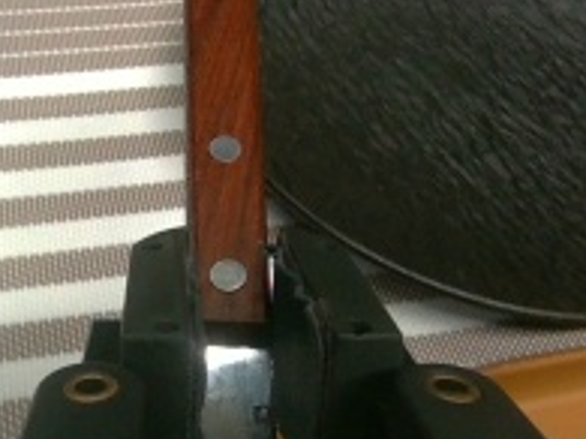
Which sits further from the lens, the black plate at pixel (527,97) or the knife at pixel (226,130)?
The black plate
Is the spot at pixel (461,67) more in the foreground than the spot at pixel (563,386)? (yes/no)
No
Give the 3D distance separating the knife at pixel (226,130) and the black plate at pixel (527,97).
183 mm
